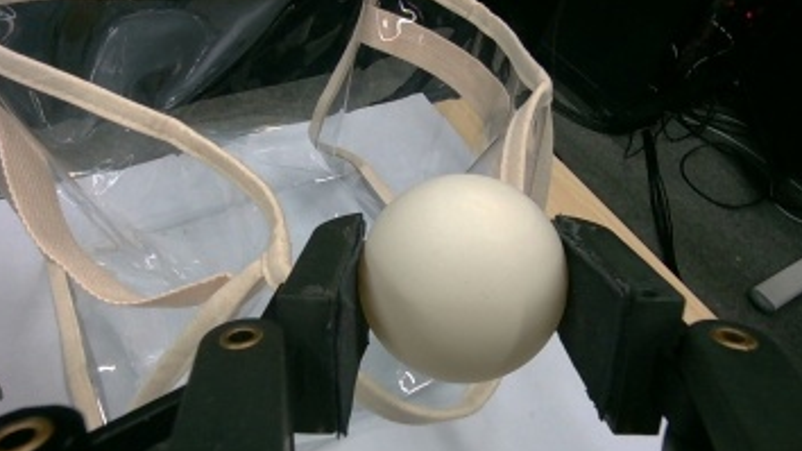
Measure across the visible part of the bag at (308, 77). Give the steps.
Physical size ≈ 24.7 cm
Endpoints: (14, 207), (477, 3)
Size in pixels = √((477 - 14)² + (207 - 3)²) = 506 px
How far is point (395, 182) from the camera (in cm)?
43.5
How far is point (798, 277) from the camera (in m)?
1.238
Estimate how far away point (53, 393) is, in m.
0.290
